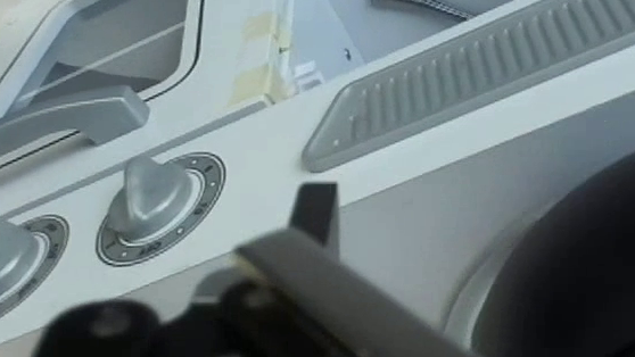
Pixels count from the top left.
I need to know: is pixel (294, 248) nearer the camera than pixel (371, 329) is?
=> no
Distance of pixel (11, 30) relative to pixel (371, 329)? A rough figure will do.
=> 58 centimeters
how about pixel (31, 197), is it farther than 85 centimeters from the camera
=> no
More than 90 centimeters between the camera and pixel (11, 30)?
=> no
